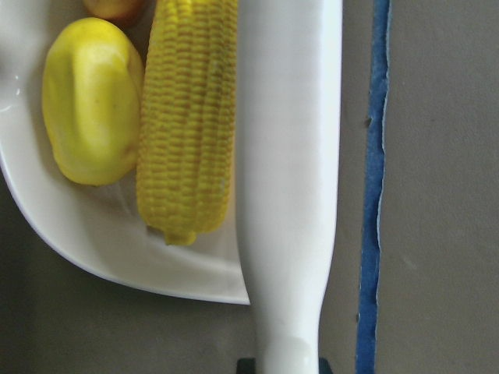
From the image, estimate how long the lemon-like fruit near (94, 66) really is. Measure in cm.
9.0 cm.
